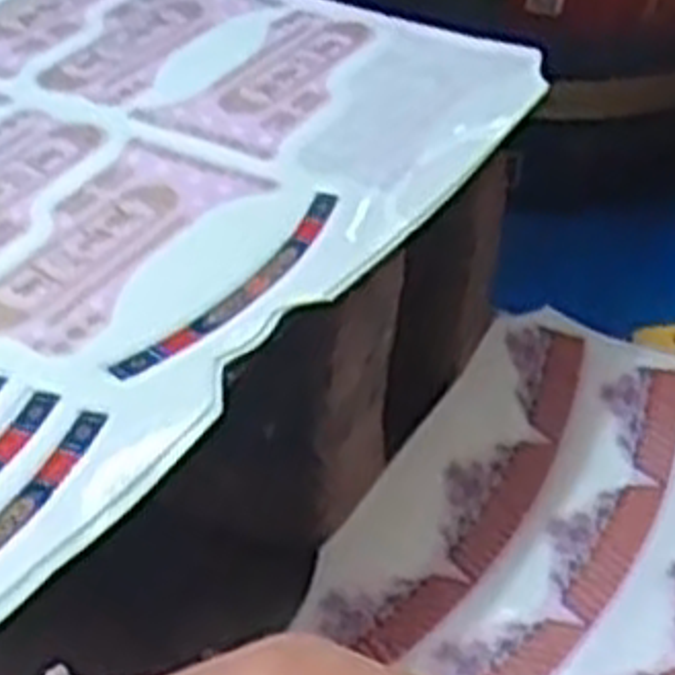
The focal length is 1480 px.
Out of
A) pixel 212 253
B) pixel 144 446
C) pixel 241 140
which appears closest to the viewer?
pixel 144 446

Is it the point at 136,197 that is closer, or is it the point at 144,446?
the point at 144,446

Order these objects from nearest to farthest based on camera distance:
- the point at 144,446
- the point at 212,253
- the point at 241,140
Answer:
1. the point at 144,446
2. the point at 212,253
3. the point at 241,140

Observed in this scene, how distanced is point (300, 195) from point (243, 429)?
0.266 ft

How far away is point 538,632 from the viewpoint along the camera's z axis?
0.504 m

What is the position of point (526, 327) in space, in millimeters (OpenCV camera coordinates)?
(79, -4, 619)

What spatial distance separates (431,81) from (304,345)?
12.3cm

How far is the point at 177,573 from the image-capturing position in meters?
0.520

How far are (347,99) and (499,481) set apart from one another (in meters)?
0.157

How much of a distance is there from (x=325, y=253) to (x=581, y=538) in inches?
6.75

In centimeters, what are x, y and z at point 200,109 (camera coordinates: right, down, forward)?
(-4.6, -7.7, 51.4)

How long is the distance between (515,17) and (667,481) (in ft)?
0.662

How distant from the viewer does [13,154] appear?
0.486 meters

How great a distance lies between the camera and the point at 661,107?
2.221 feet

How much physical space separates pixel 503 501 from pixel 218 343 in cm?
18.9

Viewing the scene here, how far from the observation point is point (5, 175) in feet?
1.564

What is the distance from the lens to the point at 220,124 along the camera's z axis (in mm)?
508

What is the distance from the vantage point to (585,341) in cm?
62.4

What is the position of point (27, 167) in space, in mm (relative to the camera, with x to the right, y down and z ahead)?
(-96, -53, 480)

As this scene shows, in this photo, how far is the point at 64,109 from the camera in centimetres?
51.2

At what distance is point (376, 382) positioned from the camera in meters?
0.497
